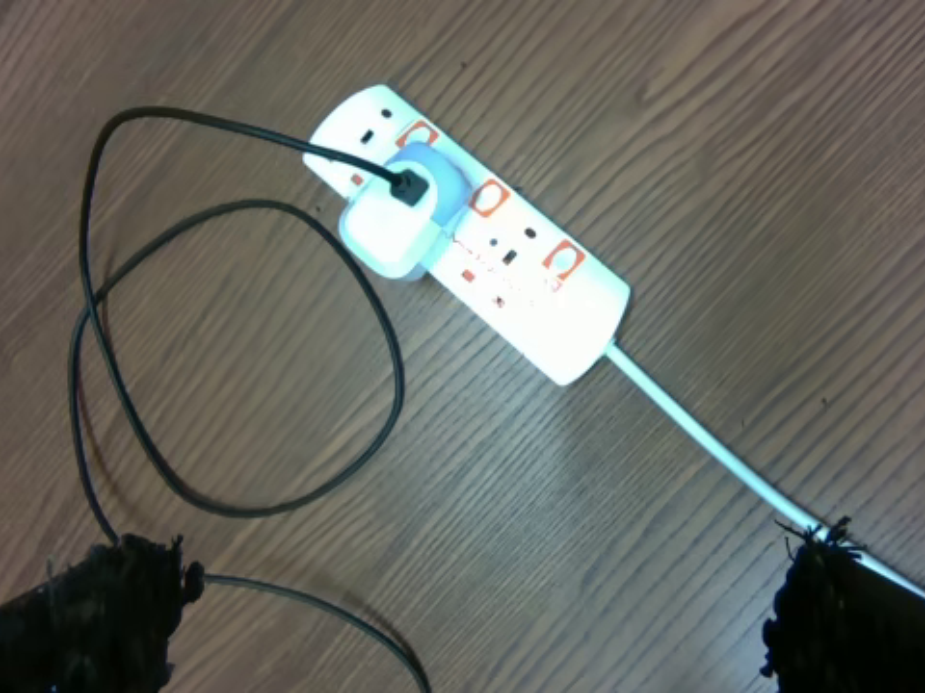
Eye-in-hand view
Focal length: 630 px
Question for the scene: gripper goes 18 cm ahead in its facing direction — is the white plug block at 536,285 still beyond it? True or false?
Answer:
True.
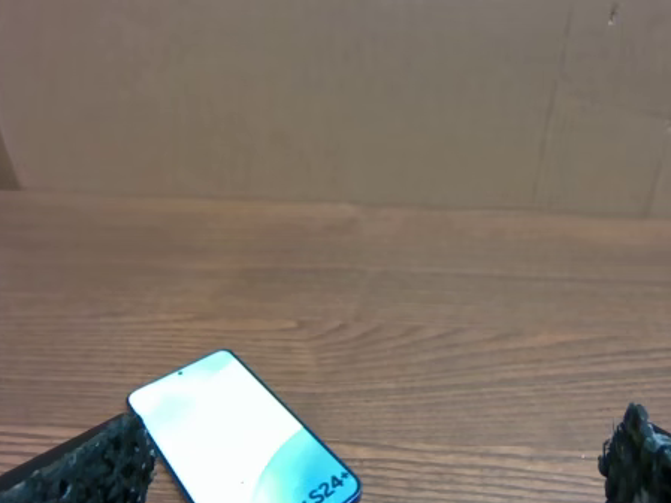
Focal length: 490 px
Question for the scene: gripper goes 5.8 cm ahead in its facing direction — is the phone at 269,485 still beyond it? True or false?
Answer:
True.
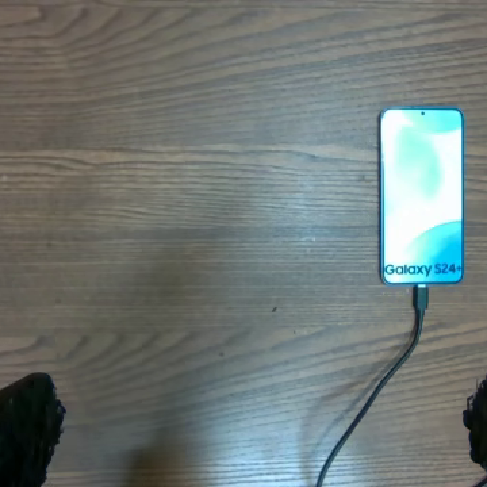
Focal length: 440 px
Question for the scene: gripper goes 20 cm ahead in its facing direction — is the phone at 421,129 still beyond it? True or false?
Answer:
True.
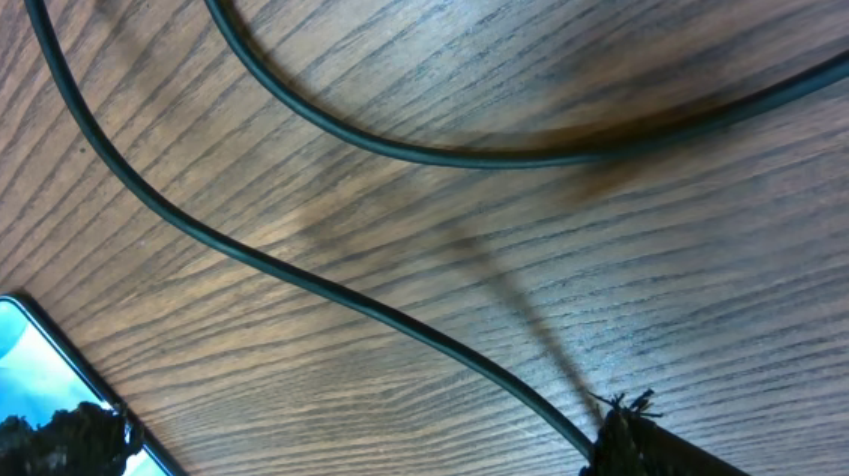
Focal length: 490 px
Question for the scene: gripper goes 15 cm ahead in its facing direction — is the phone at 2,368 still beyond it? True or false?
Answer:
False.
